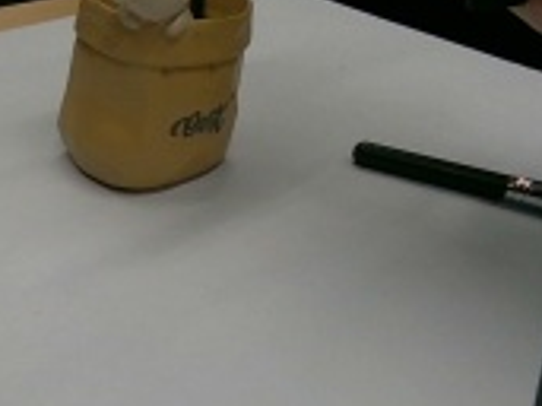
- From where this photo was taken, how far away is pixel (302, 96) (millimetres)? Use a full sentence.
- In this image, the depth of pixel (302, 96) is roughly 437 millimetres.
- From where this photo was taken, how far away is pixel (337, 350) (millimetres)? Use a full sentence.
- In this image, the depth of pixel (337, 350) is roughly 248 millimetres.
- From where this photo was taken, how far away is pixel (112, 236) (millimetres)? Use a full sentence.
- In this image, the depth of pixel (112, 236) is roughly 279 millimetres.
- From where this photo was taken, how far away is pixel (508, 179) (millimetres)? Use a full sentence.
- In this image, the depth of pixel (508, 179) is roughly 361 millimetres.
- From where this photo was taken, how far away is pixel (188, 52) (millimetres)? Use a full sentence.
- In this image, the depth of pixel (188, 52) is roughly 284 millimetres.
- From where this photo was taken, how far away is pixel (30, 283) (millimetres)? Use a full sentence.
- In this image, the depth of pixel (30, 283) is roughly 243 millimetres.
